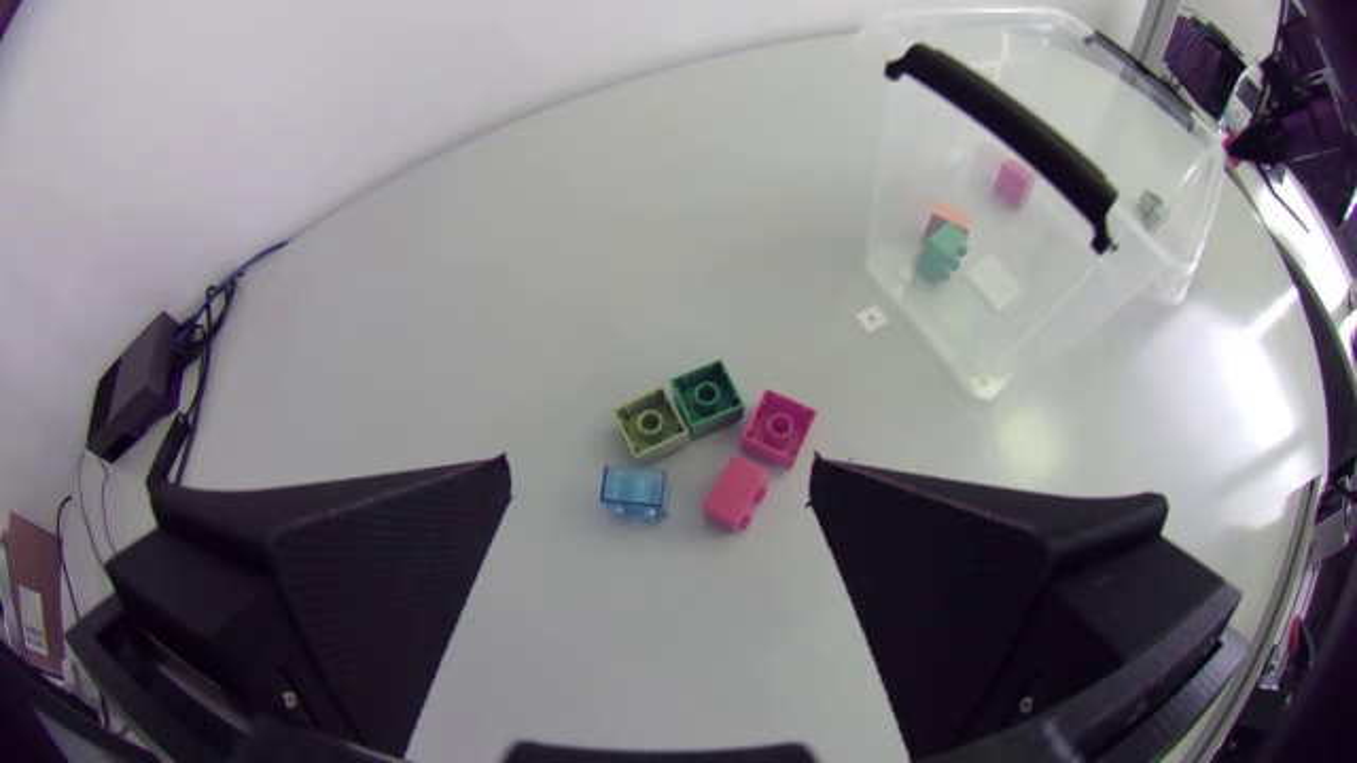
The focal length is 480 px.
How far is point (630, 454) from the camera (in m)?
0.272
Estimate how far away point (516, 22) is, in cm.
38.5
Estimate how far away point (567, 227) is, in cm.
36.9
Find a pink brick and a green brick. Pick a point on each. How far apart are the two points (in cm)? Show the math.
Pink brick: at (736, 494), depth: about 22.4 cm
Green brick: at (651, 427), depth: about 26.8 cm
Offset across the image: about 5.0 cm
Depth offset = 26.8 - 22.4 = 4.4 cm
Straight-line distance = sqrt(offset across the image^2 + depth offset^2) = sqrt(5.0^2 + 4.4^2) = 6.7 cm
